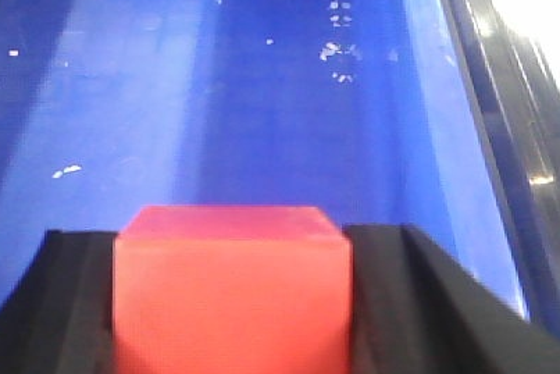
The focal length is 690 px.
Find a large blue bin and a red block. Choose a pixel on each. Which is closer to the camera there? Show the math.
Large blue bin: at (67, 17), depth ≈ 60.9 cm
Red block: at (234, 295), depth ≈ 9.4 cm
Comparison: 9.4 < 60.9
Answer: red block
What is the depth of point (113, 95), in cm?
53.6
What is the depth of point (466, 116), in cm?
27.7
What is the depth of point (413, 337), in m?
0.085
